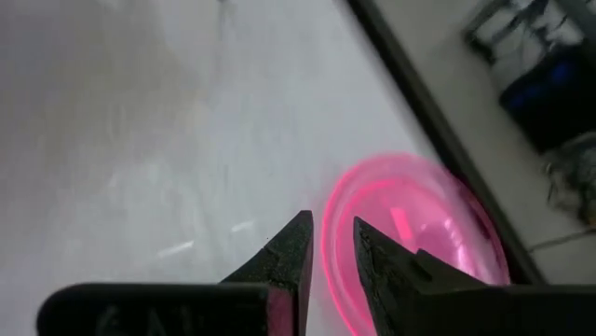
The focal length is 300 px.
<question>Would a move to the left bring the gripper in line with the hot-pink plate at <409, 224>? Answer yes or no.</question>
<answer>no</answer>
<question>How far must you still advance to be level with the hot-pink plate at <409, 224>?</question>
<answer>10.5 centimetres</answer>
